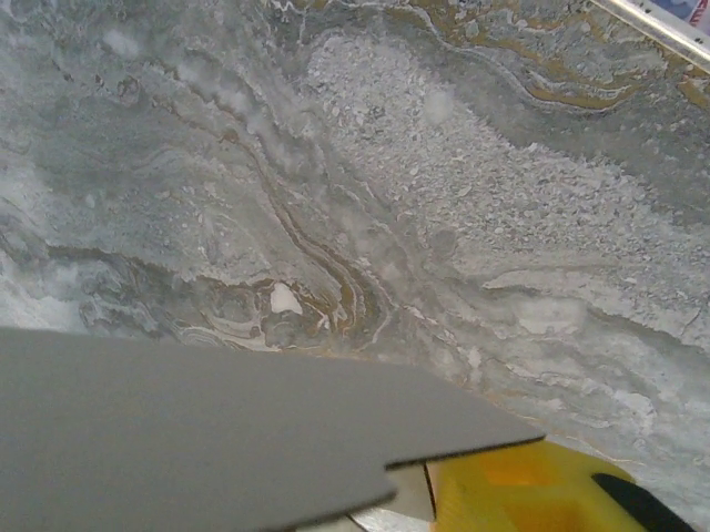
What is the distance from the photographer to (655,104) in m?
0.14

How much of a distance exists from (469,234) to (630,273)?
5.8 centimetres

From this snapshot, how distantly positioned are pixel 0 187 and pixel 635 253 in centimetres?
46.8

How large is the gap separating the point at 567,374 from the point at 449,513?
125mm

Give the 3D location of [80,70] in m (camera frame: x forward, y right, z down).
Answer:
(0.277, -0.179, -0.127)

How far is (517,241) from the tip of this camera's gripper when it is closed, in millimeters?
106

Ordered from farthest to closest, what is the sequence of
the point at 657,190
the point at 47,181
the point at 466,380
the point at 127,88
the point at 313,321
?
the point at 47,181, the point at 127,88, the point at 313,321, the point at 466,380, the point at 657,190

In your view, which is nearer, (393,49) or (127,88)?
(393,49)

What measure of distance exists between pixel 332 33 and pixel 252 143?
0.07 meters

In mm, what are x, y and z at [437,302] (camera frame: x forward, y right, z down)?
(191, 36, 16)

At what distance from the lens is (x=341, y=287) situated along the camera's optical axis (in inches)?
8.47

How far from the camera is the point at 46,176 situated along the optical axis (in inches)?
13.03

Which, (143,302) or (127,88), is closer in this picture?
(127,88)

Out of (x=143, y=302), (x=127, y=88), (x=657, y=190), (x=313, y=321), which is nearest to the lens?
(x=657, y=190)

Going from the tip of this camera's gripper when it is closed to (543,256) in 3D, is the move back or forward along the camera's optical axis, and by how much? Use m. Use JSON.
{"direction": "forward", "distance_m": 0.071}

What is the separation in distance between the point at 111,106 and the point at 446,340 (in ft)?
0.81

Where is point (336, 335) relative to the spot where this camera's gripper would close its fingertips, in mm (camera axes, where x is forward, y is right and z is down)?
(131, -11, 0)

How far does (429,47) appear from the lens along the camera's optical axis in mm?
166

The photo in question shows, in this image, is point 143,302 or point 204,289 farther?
point 143,302

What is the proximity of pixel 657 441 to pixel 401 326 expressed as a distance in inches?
4.23

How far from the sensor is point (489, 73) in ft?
0.52

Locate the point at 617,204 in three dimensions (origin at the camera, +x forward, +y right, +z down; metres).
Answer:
(0.147, 0.089, -0.021)

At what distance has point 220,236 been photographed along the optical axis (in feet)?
0.82

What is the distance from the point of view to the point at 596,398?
0.546 ft

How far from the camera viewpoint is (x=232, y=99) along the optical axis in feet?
0.72

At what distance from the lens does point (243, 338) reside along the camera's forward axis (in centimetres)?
26.2

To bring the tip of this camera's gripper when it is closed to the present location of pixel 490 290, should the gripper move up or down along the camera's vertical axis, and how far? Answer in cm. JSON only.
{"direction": "up", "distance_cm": 2.5}
